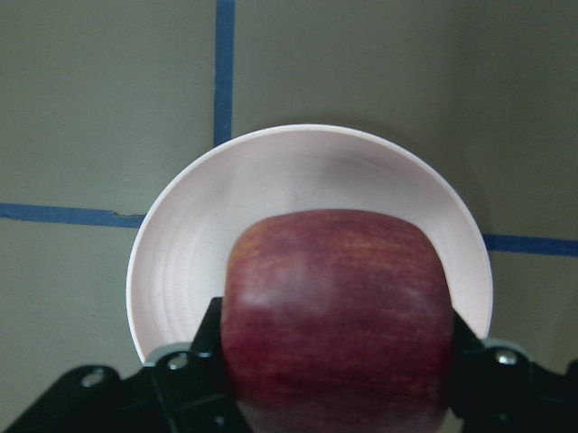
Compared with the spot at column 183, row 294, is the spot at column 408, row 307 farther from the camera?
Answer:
no
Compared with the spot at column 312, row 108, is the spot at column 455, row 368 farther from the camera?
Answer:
no
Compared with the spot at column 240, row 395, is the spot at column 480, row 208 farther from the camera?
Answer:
yes
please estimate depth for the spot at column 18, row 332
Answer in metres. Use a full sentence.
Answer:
As far as I can tell, the spot at column 18, row 332 is 0.270 m from the camera.
